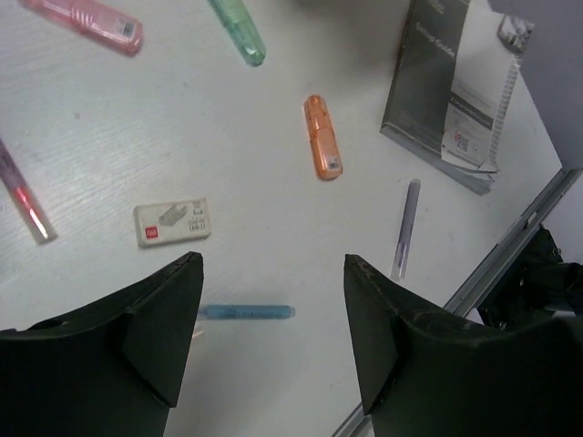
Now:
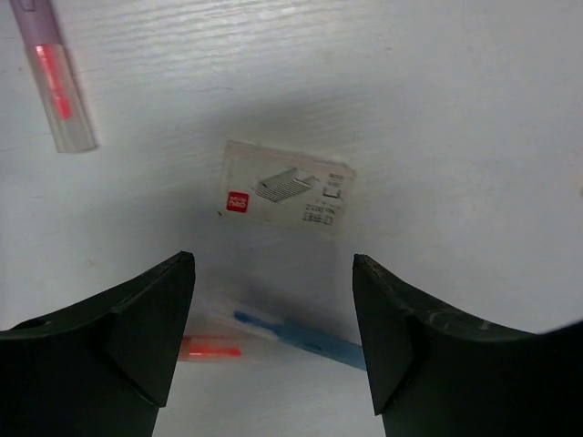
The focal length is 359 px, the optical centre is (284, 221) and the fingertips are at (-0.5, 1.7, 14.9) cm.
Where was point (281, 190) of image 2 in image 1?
[172, 218]
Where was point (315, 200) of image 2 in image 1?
[191, 218]
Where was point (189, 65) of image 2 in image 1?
[100, 178]
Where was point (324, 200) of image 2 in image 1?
[196, 216]
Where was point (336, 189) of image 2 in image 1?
[199, 209]
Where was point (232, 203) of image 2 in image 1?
[149, 234]
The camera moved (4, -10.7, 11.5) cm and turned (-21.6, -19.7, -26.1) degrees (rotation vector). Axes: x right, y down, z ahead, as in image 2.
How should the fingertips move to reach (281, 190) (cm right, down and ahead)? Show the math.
Match in image 1: (172, 218)
Lens distortion: small
With the camera's turn undone = (172, 218) rotated by (21.6, 19.7, 26.1) degrees = (337, 57)
Parallax in y = 57 - 190 = -133 px
Pixels from centre = 57 - 221 = -164 px
Depth = (focal length * move down - pixels from centre * move ahead) / parallax = (359 * (-10.7) - (-164) * 11.5) / (-133) = (-3841.3 - (-1886)) / (-133) = -1955.3 / (-133) = 14.7 cm
Right of the camera = (x - centre x) * depth / focal length = (281 - 284) * 14.7 / 359 = -0.1 cm
Down from the camera = (y - centre y) * depth / focal length = (190 - 221) * 14.7 / 359 = -1.3 cm
From the fingertips = (right, down, depth) - fingertips = (-0.1, -1.3, 14.7) - (-0.5, 1.7, 14.9) = (0.4, -3.0, -0.2) cm
Between the fingers? no
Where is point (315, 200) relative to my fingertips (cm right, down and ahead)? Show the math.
Match in image 1: (191, 218)
Lens distortion: small
With the camera's turn undone = (191, 218) rotated by (21.6, 19.7, 26.1) degrees = (355, 65)
Parallax in y = 65 - 200 = -135 px
Pixels from centre = 65 - 221 = -156 px
Depth = (focal length * move down - pixels from centre * move ahead) / parallax = (359 * (-10.7) - (-156) * 11.5) / (-135) = (-3841.3 - (-1794)) / (-135) = -2047.3 / (-135) = 15.2 cm
Right of the camera = (x - centre x) * depth / focal length = (315 - 284) * 15.2 / 359 = 1.3 cm
Down from the camera = (y - centre y) * depth / focal length = (200 - 221) * 15.2 / 359 = -0.9 cm
From the fingertips = (right, down, depth) - fingertips = (1.3, -0.9, 15.2) - (-0.5, 1.7, 14.9) = (1.8, -2.6, 0.3) cm
Between the fingers? no
